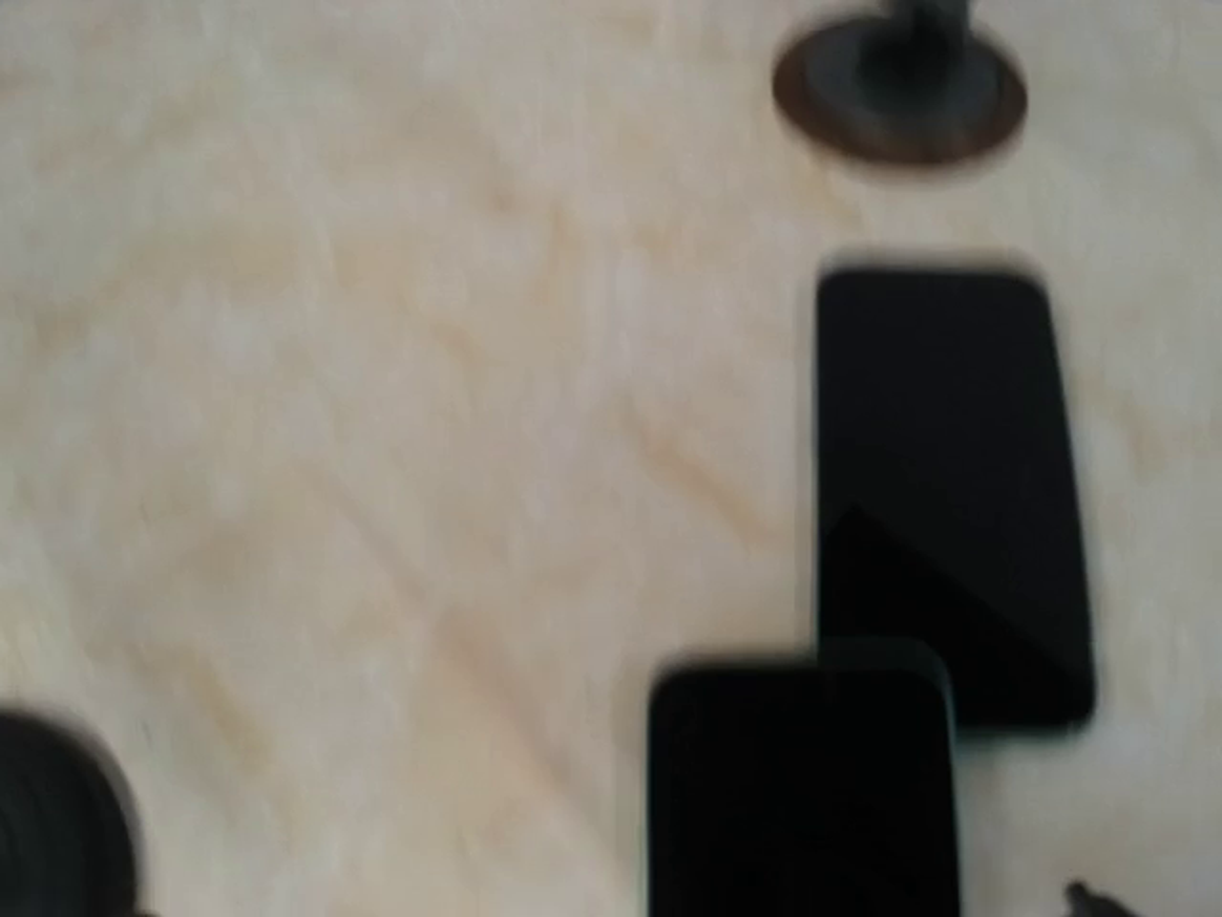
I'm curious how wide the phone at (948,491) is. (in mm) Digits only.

69

